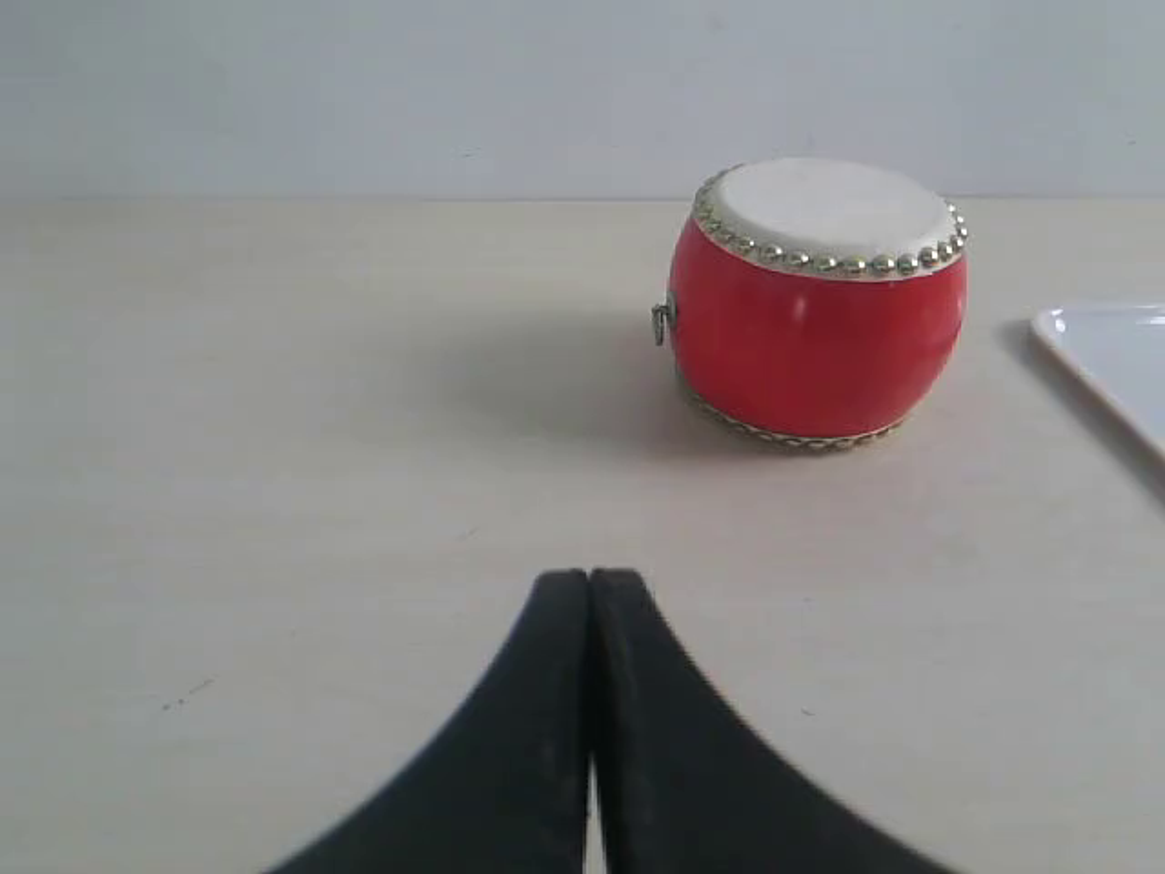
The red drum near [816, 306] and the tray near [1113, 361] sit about 23.0 cm from each other.
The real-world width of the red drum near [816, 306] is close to 13.4 cm.
